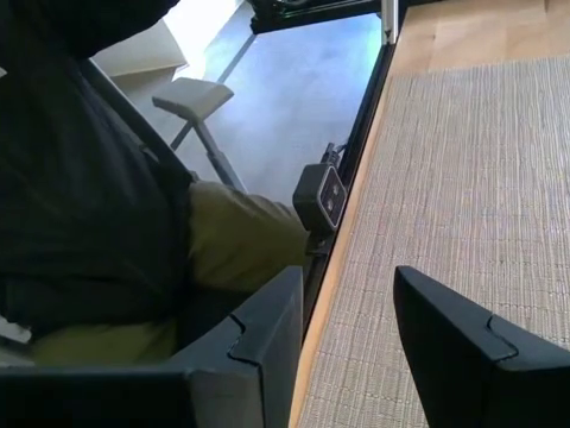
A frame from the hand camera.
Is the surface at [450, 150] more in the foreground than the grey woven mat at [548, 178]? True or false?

False.

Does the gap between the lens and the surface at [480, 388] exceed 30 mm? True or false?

True.

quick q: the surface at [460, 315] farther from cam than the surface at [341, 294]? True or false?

False.

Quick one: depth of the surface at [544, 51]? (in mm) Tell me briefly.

Approximately 418 mm.

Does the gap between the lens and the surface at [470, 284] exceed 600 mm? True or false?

False.

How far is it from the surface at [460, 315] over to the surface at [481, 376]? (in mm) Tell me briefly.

They're about 15 mm apart.

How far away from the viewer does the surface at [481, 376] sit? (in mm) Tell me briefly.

59 mm.

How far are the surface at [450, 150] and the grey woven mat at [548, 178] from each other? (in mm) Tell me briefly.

Roughly 91 mm.

